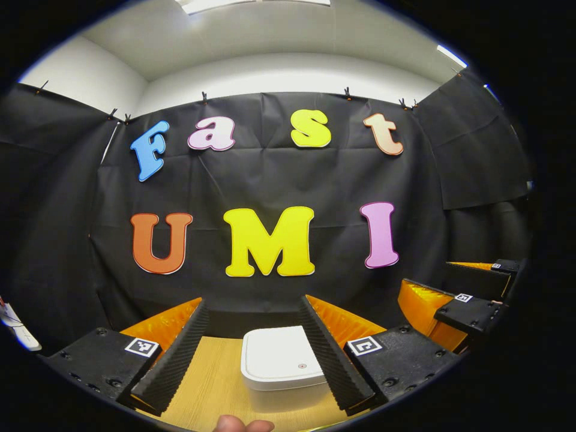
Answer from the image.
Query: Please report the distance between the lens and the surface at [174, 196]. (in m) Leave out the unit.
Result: 0.659
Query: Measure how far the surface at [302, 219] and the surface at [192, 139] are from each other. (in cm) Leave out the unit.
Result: 59.9
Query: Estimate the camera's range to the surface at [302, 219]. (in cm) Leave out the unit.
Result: 69.4
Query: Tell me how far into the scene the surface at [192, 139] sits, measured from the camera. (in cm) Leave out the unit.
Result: 69.0
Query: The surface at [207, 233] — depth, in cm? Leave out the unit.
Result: 65.0
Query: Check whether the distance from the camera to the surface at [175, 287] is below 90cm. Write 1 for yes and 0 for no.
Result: 1
